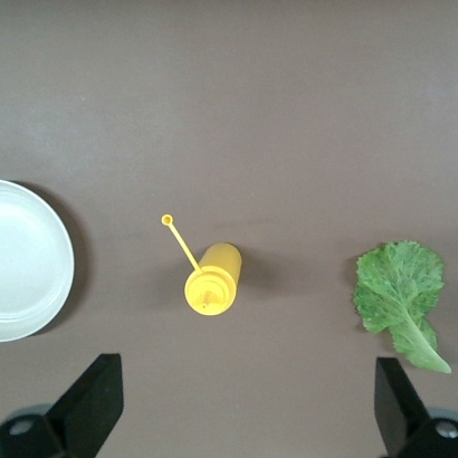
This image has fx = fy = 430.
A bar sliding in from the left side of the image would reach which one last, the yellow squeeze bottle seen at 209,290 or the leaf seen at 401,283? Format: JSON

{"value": "the leaf"}

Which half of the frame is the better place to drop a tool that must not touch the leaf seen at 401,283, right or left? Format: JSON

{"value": "left"}

